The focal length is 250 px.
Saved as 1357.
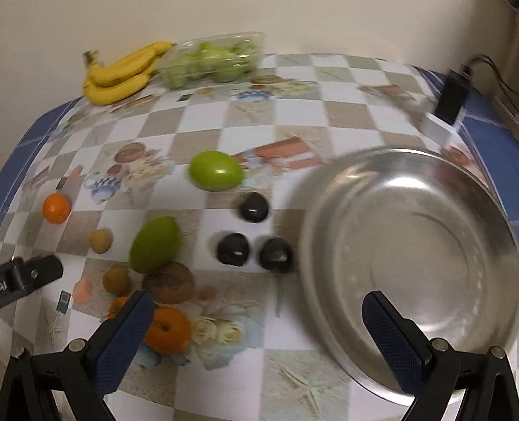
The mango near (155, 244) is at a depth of 18.4 centimetres.
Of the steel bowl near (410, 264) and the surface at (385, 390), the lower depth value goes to the surface at (385, 390).
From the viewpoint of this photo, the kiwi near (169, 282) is 19.6 centimetres away.
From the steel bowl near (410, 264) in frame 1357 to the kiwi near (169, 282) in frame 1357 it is 21.1 centimetres.
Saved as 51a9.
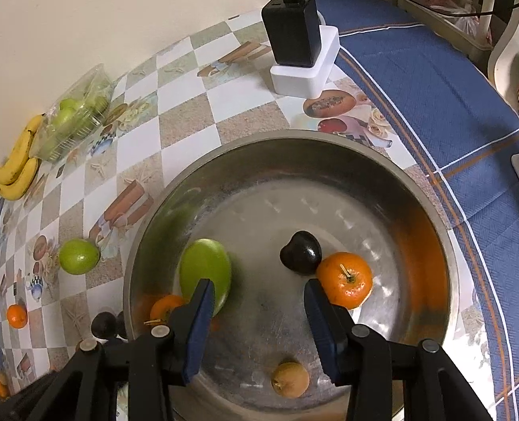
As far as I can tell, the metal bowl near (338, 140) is 16.2 centimetres from the camera.
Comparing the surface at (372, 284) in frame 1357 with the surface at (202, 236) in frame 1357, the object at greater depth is the surface at (202, 236) in frame 1357.
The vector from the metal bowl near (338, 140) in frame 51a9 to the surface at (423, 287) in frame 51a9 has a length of 11.7 centimetres.
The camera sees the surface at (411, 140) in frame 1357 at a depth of 26.2 centimetres.
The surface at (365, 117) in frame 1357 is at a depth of 28.9 centimetres.
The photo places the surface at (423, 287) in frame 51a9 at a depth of 13.0 centimetres.
